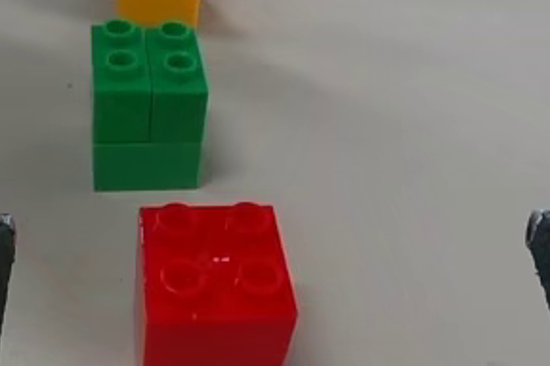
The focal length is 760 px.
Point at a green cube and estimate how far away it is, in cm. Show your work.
Pixel: (121, 52)
Edge pixels: (92, 81), (149, 81)
Apparent size = 149 - 92 = 57 px
Physical size ≈ 1.6 cm
Depth = focal length * physical size / apparent size = 760 * 1.6 / 57 = 21.3 cm
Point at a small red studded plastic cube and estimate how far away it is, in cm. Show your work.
Pixel: (214, 294)
Edge pixels: (136, 309), (294, 303)
Apparent size = sqrt((294 - 136)^2 + (309 - 303)^2) = 158 px
Physical size ≈ 3.3 cm
Depth = focal length * physical size / apparent size = 760 * 3.3 / 158 = 15.9 cm
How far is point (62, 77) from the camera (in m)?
0.26
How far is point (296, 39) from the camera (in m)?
0.29
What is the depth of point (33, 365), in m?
0.18
